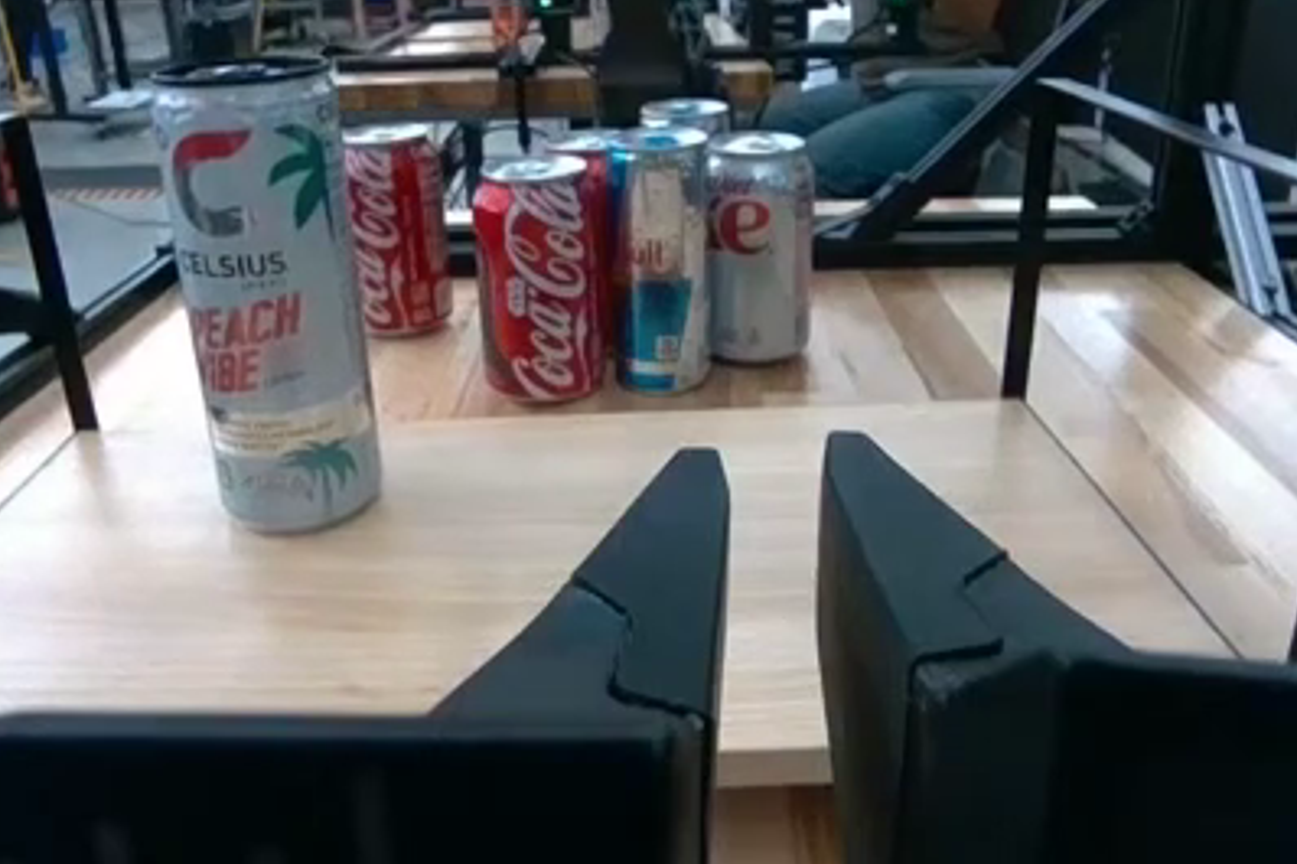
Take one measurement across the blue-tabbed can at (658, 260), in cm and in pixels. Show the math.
True span ≈ 4.7 cm
Edges: (619, 261), (707, 259)
Span in the image = √((707 − 619)² + (261 − 259)²) = 88 px
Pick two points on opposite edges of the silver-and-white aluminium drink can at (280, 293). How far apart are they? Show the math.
True span ≈ 5.4 cm
Edges: (187, 305), (352, 285)
Span in the image = √((352 − 187)² + (305 − 285)²) = 166 px
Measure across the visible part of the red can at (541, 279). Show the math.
True span ≈ 6.5 cm
Edges: (481, 284), (605, 275)
Span in the image = √((605 − 481)² + (284 − 275)²) = 124 px
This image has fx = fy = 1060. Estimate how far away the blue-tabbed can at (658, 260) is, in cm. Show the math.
Distance = focal length × true span ÷ span in the image = 1060 × 4.7 ÷ 88 = 56.6 cm
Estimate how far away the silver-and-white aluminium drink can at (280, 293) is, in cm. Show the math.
Distance = focal length × true span ÷ span in the image = 1060 × 5.4 ÷ 166 = 34.5 cm
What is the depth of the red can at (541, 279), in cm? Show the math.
Distance = focal length × true span ÷ span in the image = 1060 × 6.5 ÷ 124 = 55.6 cm
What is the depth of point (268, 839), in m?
0.036
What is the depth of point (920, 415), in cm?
44.9
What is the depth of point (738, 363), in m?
0.610
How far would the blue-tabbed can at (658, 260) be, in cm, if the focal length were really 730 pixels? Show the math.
Distance = focal length × true span ÷ span in the image = 730 × 4.7 ÷ 88 = 39.0 cm
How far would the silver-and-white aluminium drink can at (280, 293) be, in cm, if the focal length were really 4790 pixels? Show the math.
Distance = focal length × true span ÷ span in the image = 4790 × 5.4 ÷ 166 = 155.8 cm
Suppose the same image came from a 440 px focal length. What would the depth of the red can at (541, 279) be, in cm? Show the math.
Distance = focal length × true span ÷ span in the image = 440 × 6.5 ÷ 124 = 23.1 cm
